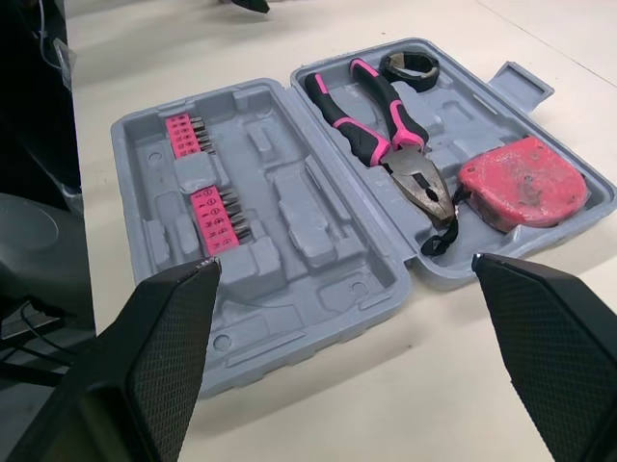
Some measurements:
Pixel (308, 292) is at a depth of 0.19 m.
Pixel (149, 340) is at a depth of 0.06 m.
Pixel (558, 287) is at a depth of 0.07 m.
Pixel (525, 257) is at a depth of 0.20 m.
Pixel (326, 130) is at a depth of 0.25 m.
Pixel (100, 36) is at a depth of 0.38 m.
